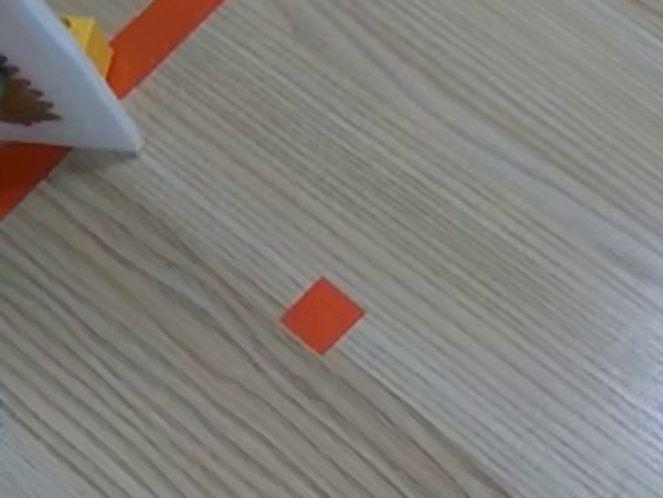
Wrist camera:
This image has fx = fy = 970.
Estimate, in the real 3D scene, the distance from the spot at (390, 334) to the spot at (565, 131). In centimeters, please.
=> 9.1 cm
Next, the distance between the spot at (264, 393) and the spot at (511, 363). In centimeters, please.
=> 7.8 cm
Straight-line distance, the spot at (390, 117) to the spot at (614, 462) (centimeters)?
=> 13.8 cm
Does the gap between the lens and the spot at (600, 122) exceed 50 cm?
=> no
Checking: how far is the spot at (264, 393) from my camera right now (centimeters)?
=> 30.5 cm
